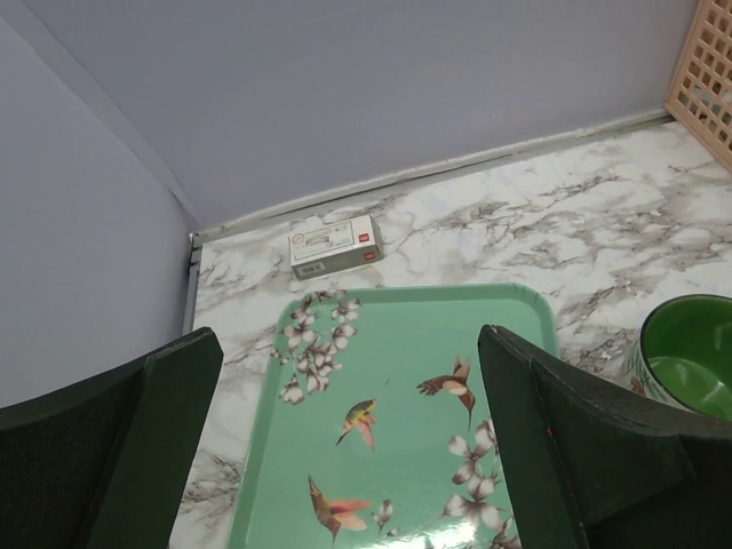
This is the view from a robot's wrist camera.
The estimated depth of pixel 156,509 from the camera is 10.4 cm.
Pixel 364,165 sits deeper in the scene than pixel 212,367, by 50.7 cm.
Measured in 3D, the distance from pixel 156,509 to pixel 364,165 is 58.8 cm.
